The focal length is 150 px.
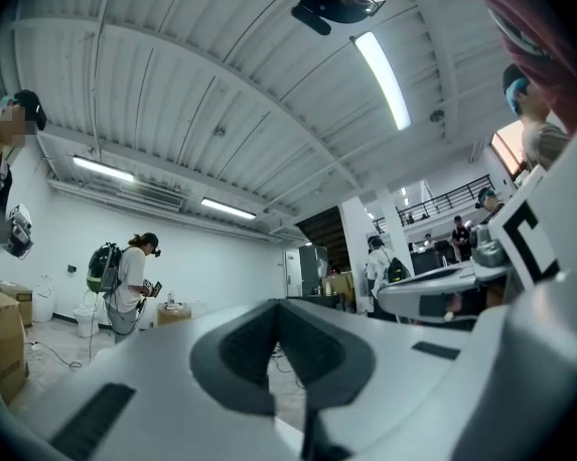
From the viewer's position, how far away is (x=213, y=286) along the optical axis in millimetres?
3169

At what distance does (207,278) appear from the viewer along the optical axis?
3.127 meters

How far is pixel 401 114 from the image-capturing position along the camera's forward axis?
3.725ft

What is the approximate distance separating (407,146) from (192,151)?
3266 millimetres

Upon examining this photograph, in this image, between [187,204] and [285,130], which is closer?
[285,130]

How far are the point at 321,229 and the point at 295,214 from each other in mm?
955

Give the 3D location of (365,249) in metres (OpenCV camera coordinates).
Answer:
(1.727, 0.429, 3.235)

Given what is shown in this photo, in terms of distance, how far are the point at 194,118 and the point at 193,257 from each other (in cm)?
278.2

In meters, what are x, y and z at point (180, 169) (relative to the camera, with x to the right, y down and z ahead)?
(-1.637, -0.923, 1.889)

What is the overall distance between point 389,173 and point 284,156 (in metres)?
1.832

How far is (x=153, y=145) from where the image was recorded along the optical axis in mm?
1463

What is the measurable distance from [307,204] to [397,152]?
201.6 centimetres

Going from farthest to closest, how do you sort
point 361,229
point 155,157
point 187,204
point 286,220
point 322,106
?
point 286,220, point 361,229, point 187,204, point 155,157, point 322,106

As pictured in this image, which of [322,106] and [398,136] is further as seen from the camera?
[398,136]

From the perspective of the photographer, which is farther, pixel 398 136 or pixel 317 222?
pixel 317 222

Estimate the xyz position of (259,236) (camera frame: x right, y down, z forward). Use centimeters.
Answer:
(-79.9, 15.5, 408.7)

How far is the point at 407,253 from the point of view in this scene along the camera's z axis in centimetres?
195.0

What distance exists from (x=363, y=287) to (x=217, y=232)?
11.387 feet

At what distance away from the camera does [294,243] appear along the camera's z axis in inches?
204.02

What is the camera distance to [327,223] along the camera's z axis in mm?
3734

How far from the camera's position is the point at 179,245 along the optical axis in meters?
2.867

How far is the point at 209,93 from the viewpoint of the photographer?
108.6cm

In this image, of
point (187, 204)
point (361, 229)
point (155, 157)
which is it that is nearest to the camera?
point (155, 157)
